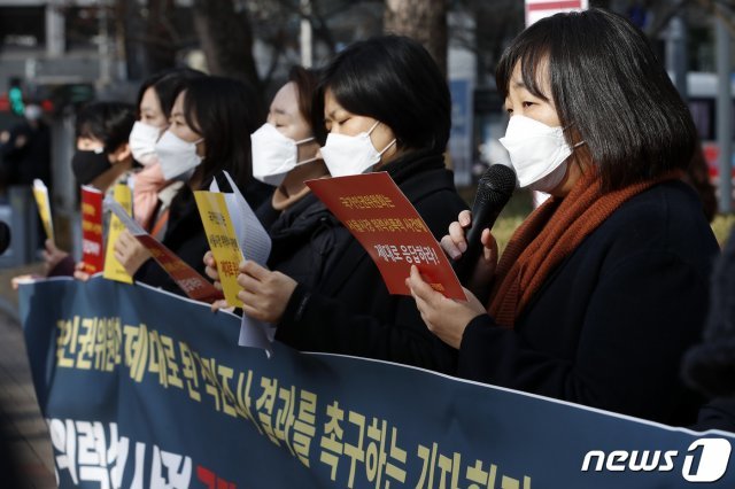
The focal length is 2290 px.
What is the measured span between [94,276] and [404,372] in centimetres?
374

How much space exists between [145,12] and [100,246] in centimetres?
3120

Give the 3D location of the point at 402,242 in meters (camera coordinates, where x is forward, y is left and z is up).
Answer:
(4.81, -0.07, 0.00)

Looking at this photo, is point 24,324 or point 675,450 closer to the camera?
point 675,450

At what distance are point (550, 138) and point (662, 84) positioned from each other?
26cm

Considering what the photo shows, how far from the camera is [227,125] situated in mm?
8501

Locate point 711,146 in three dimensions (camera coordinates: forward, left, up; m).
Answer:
(52.33, -7.87, 2.25)

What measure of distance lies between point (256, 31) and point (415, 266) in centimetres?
3555

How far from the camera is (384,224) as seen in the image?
191 inches

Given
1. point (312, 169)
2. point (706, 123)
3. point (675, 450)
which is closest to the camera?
point (675, 450)

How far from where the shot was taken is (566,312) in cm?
458

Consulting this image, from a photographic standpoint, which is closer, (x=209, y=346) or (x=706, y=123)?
(x=209, y=346)

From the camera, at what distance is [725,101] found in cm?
3143

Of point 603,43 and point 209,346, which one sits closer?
point 603,43

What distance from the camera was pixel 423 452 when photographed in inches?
198

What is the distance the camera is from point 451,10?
41.8m

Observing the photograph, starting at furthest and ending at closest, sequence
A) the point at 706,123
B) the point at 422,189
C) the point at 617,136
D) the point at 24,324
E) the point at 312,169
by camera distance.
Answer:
1. the point at 706,123
2. the point at 24,324
3. the point at 312,169
4. the point at 422,189
5. the point at 617,136

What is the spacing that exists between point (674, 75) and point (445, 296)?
26.8 metres

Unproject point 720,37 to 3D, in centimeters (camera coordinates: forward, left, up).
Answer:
(3099, -479, 281)

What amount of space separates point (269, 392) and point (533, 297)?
169 cm

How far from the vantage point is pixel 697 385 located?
2555mm

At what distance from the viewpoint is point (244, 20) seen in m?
26.4

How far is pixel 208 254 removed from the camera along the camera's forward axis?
21.5 ft
